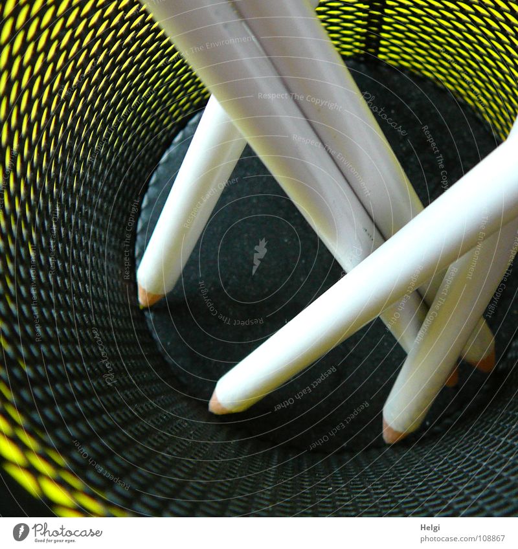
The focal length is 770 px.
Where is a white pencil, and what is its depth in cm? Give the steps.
Position in the image: (189, 202)
Edge pixels: (144, 305), (226, 114)
Size in the image = √((226 − 144)² + (305 − 114)²) = 208 px
Physical size ≈ 4.3 cm
Distance = focal length × physical size / size in the image = 770 × 4.3 / 208 = 15.9 cm
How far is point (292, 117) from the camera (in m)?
0.132
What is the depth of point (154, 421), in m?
0.156
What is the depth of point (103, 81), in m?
0.155
